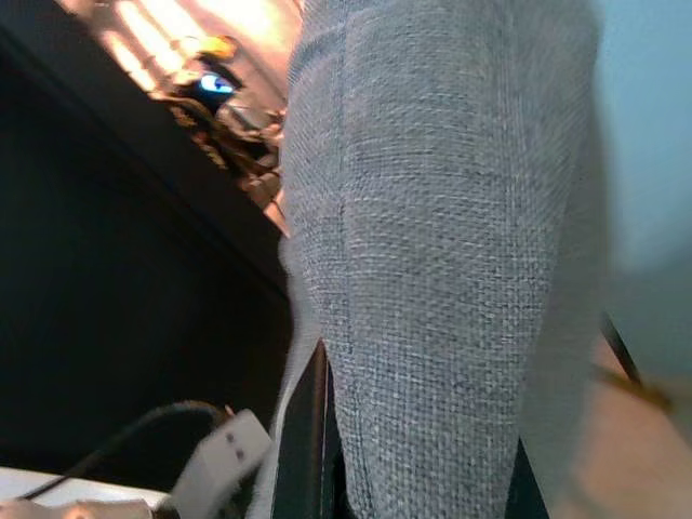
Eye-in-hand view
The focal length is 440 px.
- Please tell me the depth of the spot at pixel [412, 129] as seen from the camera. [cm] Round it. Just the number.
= 7
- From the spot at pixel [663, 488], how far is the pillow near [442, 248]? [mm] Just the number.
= 1027
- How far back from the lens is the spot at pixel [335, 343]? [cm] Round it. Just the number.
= 7
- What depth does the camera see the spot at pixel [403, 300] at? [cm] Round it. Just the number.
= 6
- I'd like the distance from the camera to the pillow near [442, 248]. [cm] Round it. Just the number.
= 6
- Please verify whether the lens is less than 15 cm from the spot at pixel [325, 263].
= Yes
